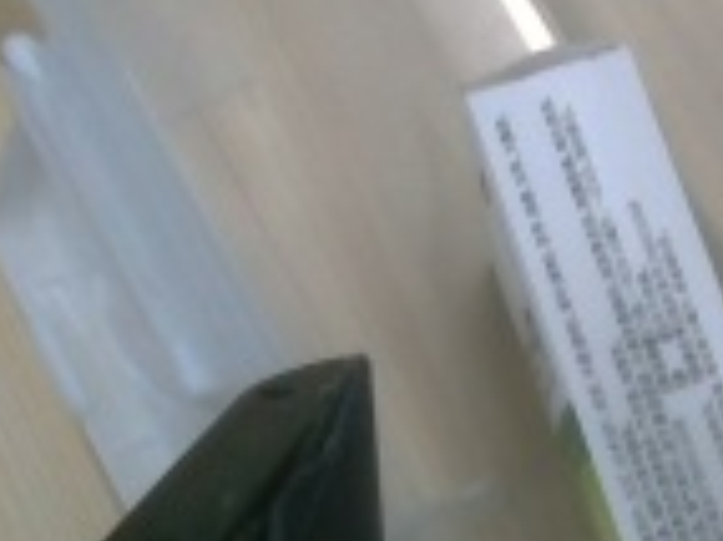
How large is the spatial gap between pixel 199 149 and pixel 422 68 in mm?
56

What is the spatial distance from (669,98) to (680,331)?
12.6cm

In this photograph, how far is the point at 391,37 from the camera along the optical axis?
0.277m

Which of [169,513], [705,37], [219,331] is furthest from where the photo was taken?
[705,37]

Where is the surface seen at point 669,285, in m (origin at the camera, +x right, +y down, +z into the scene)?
(0.044, 0.002, 0.153)

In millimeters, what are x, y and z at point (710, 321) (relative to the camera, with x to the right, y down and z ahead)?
(49, 7, 151)

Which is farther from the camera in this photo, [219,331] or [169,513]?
[219,331]

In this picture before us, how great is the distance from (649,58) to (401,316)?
0.087m

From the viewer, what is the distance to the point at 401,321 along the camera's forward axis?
26.0 centimetres

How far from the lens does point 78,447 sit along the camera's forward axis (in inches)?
10.43

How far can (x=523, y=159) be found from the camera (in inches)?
6.42

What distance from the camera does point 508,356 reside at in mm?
254

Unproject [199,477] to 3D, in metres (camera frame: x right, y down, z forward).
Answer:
(-0.011, 0.015, 0.081)

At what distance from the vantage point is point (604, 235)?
0.157 m

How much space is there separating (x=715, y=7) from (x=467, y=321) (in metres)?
0.100

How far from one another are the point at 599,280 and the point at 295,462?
82mm

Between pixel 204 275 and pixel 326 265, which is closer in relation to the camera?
pixel 204 275

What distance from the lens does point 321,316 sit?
26.4cm

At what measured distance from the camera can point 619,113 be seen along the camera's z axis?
0.529 feet

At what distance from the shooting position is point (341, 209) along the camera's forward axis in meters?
0.269

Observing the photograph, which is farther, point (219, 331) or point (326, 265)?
point (326, 265)

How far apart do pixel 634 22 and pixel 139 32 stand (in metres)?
0.119

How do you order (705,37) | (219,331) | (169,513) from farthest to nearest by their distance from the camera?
(705,37) → (219,331) → (169,513)
